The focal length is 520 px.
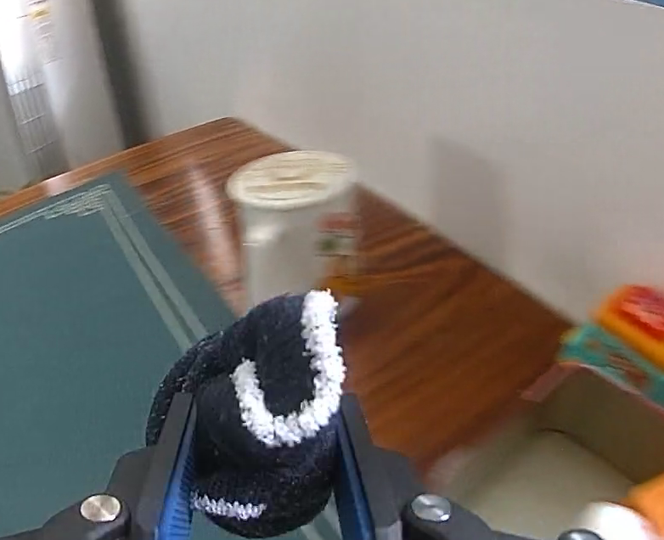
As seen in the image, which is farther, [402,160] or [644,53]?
[402,160]

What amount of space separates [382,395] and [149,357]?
6.59 inches

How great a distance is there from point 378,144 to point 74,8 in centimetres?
108.1

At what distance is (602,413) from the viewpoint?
243 millimetres

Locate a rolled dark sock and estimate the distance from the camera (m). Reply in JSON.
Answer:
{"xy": [264, 419], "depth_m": 0.101}

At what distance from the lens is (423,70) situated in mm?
398

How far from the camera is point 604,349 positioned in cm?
27.5

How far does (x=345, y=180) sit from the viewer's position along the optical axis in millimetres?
336

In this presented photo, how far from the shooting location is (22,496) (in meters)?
0.26

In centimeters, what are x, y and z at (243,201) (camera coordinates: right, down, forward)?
(-5.6, -4.4, 33.0)

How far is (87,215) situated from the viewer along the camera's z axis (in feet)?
1.83

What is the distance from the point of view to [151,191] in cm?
59.2

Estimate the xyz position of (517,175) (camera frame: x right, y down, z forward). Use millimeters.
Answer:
(134, -67, 355)

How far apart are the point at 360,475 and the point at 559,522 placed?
20.3 cm

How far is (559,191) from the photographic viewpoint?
0.33 metres

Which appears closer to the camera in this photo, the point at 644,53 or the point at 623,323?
the point at 644,53

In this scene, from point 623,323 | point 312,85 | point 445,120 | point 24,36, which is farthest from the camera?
point 24,36

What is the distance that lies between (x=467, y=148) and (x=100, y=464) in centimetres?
34.3
